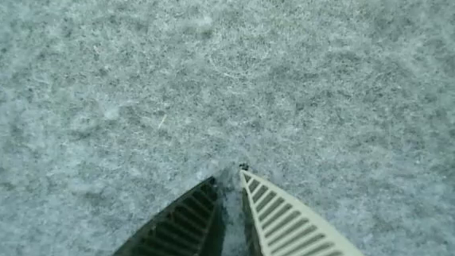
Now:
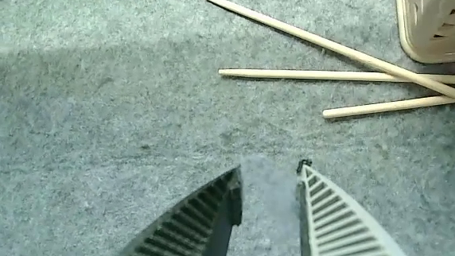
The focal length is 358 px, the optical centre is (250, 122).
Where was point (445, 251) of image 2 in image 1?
out of view
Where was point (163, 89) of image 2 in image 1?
out of view
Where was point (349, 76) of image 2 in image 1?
out of view
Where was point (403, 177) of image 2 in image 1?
out of view
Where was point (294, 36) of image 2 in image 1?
out of view
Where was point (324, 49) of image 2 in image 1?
out of view
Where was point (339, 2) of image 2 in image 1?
out of view
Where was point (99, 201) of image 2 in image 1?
out of view
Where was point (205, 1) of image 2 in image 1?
out of view
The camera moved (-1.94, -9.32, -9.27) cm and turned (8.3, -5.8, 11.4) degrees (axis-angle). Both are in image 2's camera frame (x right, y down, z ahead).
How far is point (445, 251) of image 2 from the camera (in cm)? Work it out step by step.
In image 1: out of view, so can't triangulate
Depth by eye ≈ 21.5 cm
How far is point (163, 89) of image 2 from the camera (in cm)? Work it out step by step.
In image 1: out of view, so can't triangulate
Depth by eye ≈ 27.3 cm
